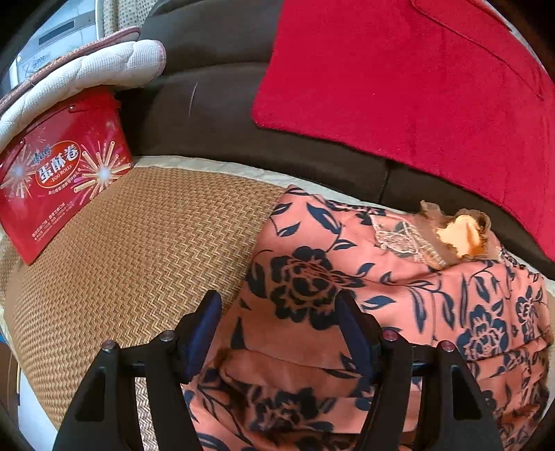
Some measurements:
Between the woven straw mat @ (138, 243) and the point at (190, 326), the one closer to the camera is the point at (190, 326).
Of the two, the big red cushion @ (416, 86) and the salmon-pink garment @ (398, 288), the one nearest the camera is the salmon-pink garment.
The point at (205, 206) is at a depth of 27.1 cm.
The point at (308, 66) appears at a camera distance of 27.4 cm.
The z-distance from the camera to the point at (242, 341) is 15.4 cm.
Looking through the camera, the point at (145, 212) is about 26.6 cm away.
